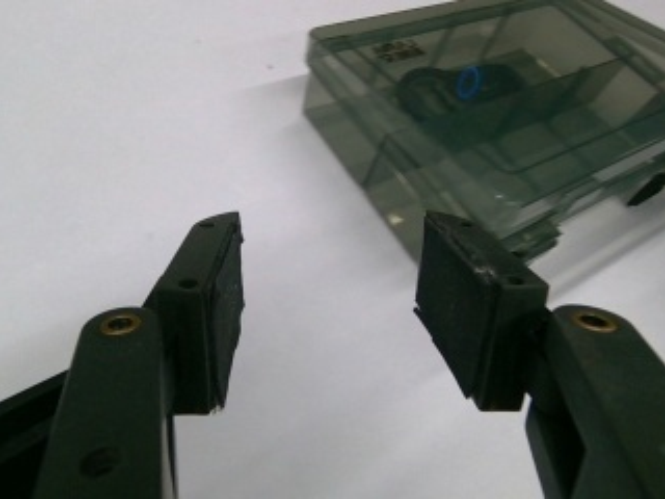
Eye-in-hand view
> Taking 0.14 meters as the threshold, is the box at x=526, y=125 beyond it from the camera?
yep
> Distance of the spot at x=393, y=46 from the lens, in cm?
approximately 25.5 centimeters
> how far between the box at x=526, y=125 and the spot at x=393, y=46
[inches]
approximately 3.9 inches
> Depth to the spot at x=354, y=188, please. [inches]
approximately 9.1 inches
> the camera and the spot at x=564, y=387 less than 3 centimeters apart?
nope
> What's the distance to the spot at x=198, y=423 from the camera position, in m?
approximately 0.158 meters
